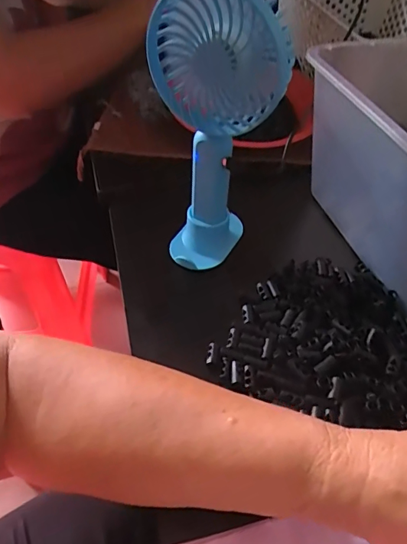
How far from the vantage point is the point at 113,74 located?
0.64 metres

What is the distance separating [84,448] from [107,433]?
0.058 feet

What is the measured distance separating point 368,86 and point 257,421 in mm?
447

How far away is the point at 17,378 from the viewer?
0.906 ft

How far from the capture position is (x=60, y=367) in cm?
27.8

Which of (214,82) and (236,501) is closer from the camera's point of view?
(236,501)

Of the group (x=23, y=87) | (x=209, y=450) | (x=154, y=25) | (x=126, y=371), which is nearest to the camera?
(x=209, y=450)

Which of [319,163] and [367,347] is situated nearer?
[367,347]

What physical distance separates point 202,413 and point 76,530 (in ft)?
0.89

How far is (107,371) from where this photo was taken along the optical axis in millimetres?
275

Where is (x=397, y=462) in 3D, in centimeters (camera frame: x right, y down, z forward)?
(8.8, 8.7, 20.5)

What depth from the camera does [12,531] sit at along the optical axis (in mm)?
447

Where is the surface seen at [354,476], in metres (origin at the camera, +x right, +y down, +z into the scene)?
(0.070, 0.095, 0.210)

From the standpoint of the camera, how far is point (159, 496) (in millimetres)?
262

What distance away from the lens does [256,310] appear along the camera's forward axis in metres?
0.38

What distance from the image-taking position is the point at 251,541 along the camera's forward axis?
0.856 ft

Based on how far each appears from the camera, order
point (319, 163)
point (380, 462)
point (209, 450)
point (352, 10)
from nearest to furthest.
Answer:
point (380, 462), point (209, 450), point (319, 163), point (352, 10)

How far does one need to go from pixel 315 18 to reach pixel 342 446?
560 mm

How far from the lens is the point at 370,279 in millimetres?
398

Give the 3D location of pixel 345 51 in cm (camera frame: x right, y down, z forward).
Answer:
(14.8, -22.9, 47.2)

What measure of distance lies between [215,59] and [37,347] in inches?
9.01

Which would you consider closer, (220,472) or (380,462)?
(380,462)

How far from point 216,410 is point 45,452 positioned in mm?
105
